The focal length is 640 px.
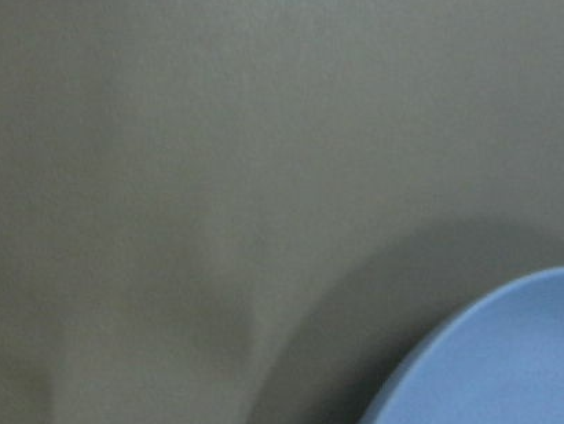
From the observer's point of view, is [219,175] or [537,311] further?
[537,311]

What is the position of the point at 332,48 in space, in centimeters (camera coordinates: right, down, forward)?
(1.7, -5.6, 21.9)

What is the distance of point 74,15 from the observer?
178 millimetres

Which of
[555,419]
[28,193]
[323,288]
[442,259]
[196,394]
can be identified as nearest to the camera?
[28,193]

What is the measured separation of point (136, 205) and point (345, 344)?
0.084 meters

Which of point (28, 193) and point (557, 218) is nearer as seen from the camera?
point (28, 193)

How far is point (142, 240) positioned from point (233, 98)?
53mm

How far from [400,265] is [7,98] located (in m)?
0.140

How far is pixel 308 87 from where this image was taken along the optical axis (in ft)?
0.702

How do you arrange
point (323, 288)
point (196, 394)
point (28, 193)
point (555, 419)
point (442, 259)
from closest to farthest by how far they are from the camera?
point (28, 193) < point (196, 394) < point (323, 288) < point (442, 259) < point (555, 419)

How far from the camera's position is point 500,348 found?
0.795ft

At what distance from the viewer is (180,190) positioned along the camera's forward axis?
192mm

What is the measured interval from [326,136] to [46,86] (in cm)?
9.2

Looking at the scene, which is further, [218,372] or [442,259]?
[442,259]

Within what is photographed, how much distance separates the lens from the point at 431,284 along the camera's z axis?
23.5cm

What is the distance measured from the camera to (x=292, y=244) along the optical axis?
0.685ft

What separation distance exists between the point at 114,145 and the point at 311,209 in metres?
0.068

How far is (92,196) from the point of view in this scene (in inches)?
7.06

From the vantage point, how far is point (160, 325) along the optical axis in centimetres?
18.7

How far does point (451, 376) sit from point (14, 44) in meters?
0.176

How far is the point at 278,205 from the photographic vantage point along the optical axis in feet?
0.679

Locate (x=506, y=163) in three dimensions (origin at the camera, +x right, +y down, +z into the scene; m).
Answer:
(0.089, -0.019, 0.255)

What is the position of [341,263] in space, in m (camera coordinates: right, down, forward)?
(0.020, 0.017, 0.218)
